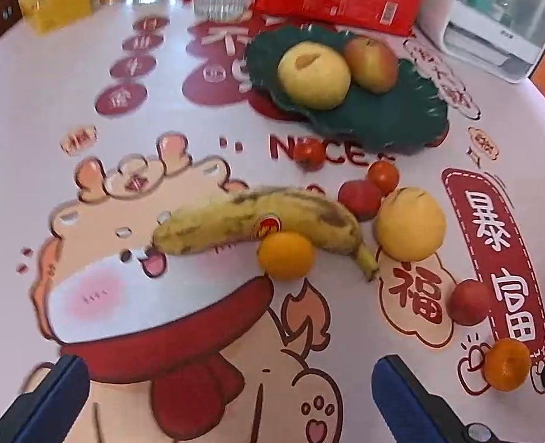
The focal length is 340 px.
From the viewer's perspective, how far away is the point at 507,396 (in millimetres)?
203

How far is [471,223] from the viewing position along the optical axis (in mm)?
293

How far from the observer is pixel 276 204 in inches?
8.73

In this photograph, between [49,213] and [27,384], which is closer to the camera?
[27,384]

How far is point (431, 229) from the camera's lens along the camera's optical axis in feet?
0.72

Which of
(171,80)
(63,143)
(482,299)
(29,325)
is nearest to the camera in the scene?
(29,325)

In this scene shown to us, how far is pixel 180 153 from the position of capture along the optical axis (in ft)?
0.92

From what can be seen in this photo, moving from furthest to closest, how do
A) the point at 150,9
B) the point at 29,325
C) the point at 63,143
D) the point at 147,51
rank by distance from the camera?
the point at 150,9
the point at 147,51
the point at 63,143
the point at 29,325

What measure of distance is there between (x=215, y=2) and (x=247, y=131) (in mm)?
275

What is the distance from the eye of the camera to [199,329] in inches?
7.88

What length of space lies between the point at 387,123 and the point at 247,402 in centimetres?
29.5

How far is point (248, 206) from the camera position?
0.716ft

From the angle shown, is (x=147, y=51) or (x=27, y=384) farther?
(x=147, y=51)

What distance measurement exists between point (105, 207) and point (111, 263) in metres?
0.05

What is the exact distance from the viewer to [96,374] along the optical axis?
17.2 cm

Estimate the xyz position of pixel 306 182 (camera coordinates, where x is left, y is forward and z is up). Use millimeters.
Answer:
(-29, 281, 32)

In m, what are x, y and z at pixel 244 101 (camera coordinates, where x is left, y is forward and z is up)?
(0.026, 0.331, 0.121)

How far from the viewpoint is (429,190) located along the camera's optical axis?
0.30 meters

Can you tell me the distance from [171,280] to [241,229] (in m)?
0.06

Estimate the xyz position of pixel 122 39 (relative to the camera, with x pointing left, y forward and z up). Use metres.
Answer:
(0.194, 0.391, 0.256)

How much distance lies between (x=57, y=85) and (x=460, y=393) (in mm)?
495

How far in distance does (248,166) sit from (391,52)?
0.711 ft

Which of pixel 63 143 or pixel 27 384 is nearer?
pixel 27 384
